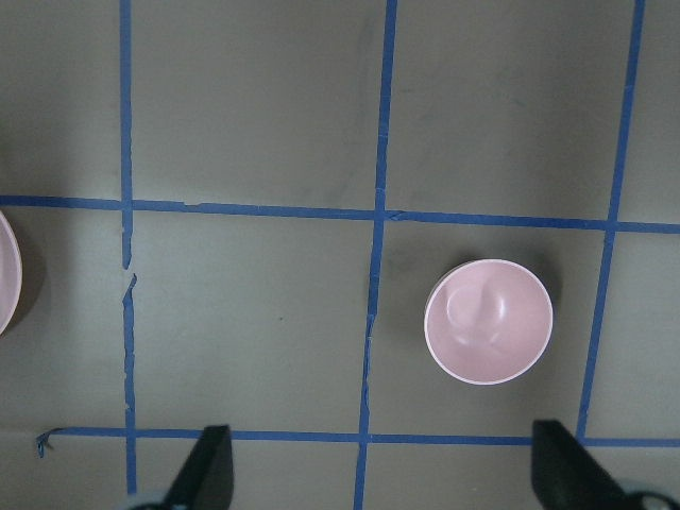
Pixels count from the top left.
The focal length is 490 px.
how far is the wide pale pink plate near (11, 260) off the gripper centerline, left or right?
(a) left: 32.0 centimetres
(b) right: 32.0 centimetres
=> a
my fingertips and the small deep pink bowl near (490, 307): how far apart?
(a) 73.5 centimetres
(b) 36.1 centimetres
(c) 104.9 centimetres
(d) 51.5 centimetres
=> b
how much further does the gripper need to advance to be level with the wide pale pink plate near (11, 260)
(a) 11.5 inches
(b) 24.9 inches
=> a
